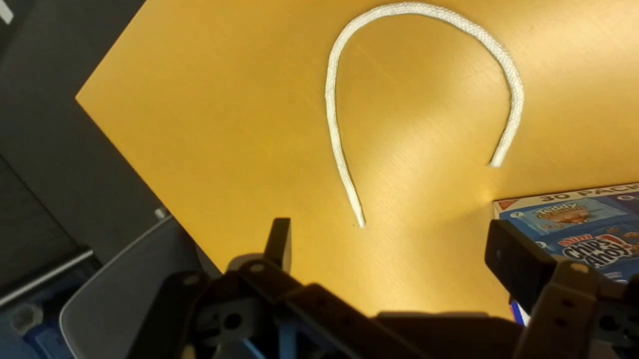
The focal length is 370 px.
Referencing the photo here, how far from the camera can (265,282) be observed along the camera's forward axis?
108 mm

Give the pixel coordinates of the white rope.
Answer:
(332, 95)

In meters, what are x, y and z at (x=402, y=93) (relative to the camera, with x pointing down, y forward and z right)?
(-0.123, 0.511, 0.113)

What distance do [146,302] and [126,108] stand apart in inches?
13.68

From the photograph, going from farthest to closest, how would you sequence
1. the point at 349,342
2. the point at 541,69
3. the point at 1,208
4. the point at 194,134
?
the point at 1,208, the point at 194,134, the point at 541,69, the point at 349,342

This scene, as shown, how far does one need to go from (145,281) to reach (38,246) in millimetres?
1872

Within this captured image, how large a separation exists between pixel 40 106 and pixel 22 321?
108.8 cm

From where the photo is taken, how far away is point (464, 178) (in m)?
0.522

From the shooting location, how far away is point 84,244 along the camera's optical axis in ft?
6.960

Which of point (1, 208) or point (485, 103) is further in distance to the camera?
point (1, 208)

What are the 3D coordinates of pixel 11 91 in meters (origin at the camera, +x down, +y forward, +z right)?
(-0.473, 1.919, -1.621)

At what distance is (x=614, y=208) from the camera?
399 mm

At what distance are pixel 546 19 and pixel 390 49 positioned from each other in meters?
0.186

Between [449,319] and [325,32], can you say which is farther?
[325,32]

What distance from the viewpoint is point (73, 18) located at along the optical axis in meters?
1.685

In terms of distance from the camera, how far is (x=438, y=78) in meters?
0.493

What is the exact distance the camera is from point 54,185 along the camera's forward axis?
6.684 ft

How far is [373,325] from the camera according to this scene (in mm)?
83
